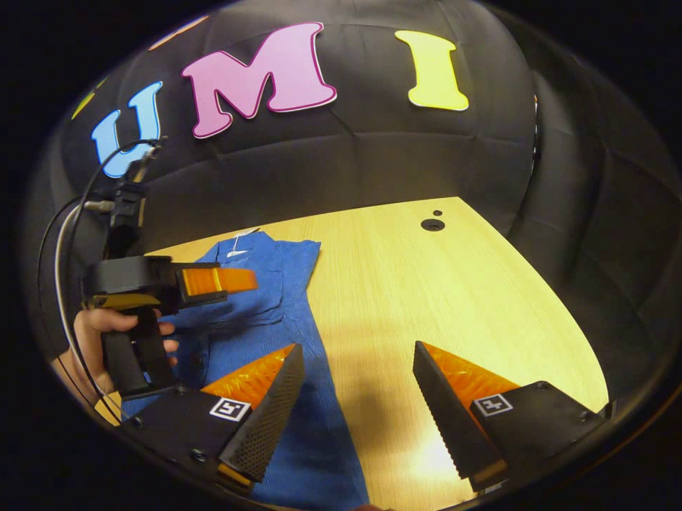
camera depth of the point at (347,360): 26 cm
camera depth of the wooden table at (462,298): 31 cm
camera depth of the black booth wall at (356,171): 54 cm
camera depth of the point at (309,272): 40 cm
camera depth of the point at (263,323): 32 cm
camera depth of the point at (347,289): 37 cm
